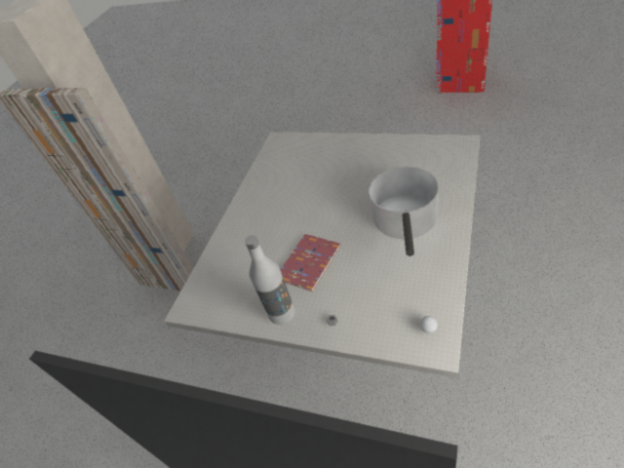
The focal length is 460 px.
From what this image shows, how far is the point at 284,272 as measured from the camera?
4.456 ft

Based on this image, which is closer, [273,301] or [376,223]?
[273,301]

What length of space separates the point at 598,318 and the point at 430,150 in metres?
1.074

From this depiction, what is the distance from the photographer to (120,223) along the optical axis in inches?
84.89

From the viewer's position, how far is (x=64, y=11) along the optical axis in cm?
180.8

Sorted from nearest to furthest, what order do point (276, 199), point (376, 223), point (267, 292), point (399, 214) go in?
point (267, 292)
point (399, 214)
point (376, 223)
point (276, 199)

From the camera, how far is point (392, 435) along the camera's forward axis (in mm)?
706

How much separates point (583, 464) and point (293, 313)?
1.199 m

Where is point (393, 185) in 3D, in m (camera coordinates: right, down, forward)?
(0.258, -0.153, 1.467)

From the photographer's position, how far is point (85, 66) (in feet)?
6.308

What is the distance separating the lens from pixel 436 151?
1.615 metres

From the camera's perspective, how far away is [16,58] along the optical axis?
1746 millimetres

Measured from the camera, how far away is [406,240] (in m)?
1.189

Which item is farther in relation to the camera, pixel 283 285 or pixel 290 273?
pixel 290 273

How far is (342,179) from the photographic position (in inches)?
63.24

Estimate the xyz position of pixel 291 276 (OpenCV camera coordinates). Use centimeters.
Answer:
(-6.1, 12.3, 134.3)

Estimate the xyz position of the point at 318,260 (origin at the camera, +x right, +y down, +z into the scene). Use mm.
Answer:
(19, 79, 1364)

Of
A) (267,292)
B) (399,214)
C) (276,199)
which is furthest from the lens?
(276,199)

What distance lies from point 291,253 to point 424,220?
1.333 ft

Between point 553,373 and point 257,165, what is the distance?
1420 millimetres

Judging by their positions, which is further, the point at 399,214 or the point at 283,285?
the point at 399,214

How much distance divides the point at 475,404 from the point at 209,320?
1138mm

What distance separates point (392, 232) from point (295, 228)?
1.029 ft
